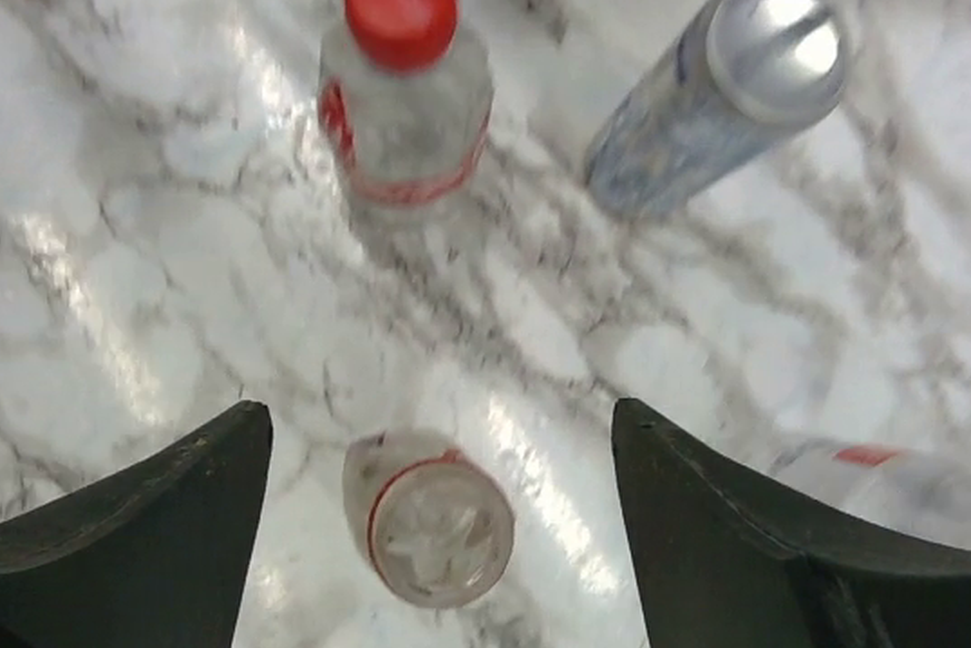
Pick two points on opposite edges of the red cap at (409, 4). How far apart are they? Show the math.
Physical size ≈ 2.8 cm
Edge pixels: (346, 4), (456, 4)
Size in the image = 456 - 346 = 110 px
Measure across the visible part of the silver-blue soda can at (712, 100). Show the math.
Physical size ≈ 4.8 cm
Edge pixels: (662, 57), (767, 148)
Size in the image = √((767 - 662)² + (148 - 57)²) = 139 px
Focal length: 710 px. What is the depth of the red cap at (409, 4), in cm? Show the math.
Depth = focal length × physical size / size in the image = 710 × 2.8 / 110 = 18.1 cm
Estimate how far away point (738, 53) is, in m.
0.214
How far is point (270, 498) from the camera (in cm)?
32.0
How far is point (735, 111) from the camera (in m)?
0.218
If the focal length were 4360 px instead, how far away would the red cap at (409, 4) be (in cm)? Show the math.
Depth = focal length × physical size / size in the image = 4360 × 2.8 / 110 = 111.0 cm
